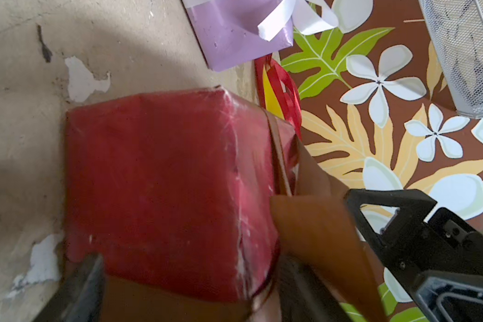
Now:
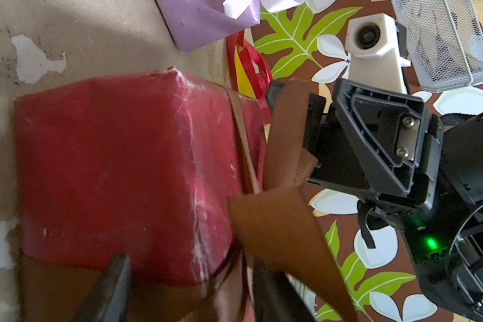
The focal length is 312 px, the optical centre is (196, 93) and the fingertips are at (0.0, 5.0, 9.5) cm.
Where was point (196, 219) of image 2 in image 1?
[240, 235]
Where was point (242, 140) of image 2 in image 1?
[279, 160]
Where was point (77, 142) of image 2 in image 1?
[125, 154]
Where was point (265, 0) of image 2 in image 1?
[298, 22]
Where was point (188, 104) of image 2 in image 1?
[234, 121]
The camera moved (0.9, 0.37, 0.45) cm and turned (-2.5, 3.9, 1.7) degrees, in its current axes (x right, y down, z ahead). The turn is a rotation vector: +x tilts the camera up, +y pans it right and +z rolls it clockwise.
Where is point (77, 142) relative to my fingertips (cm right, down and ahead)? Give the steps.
Match in image 1: (125, 154)
Lens distortion: small
With the camera's turn undone = (125, 154) rotated by (2.5, -3.9, -1.7) degrees = (105, 143)
Parallax in x = 105 - 77 = 28 px
Pixels from centre = 105 - 196 = -91 px
Depth = (focal length · move right - pixels from centre · move ahead) / parallax = (312 · 0.9 - (-91) · 0.45) / 28 = (280.8 - (-40.95)) / 28 = 321.75 / 28 = 11.5 cm
Right of the camera = (x - centre x) · depth / focal length = (77 - 196) · 11.5 / 312 = -4.4 cm
Down from the camera = (y - centre y) · depth / focal length = (142 - 93) · 11.5 / 312 = 1.8 cm
Offset = (right, down, depth) - fingertips = (-4.4, 1.8, 11.5) - (0.0, 5.0, 9.5) = (-4.4, -3.2, 2.0) cm
Between the fingers? no
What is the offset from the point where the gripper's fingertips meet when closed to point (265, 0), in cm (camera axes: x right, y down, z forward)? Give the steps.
Match in image 1: (298, 22)
Lens distortion: small
With the camera's turn undone = (298, 22) rotated by (2.5, -3.9, -1.7) degrees = (274, 6)
Parallax in x = 274 - 265 = 9 px, too small to triangulate
Depth by eye ≈ 26.6 cm
Right of the camera ≈ 5.9 cm
Down from the camera ≈ -7.4 cm
Offset = (right, down, depth) - fingertips = (5.9, -7.4, 26.6) - (0.0, 5.0, 9.5) = (5.9, -12.4, 17.1) cm
Between the fingers? no
